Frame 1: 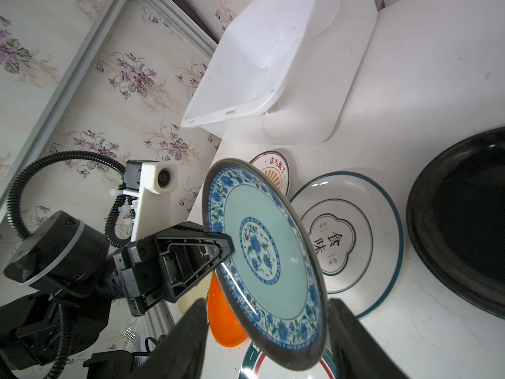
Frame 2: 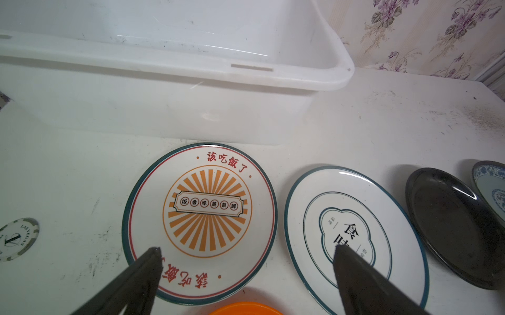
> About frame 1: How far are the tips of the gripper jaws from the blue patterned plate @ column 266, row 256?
My estimate: 7.5 cm.
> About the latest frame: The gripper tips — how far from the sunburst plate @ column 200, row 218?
The fingertips are 13.9 cm from the sunburst plate @ column 200, row 218.
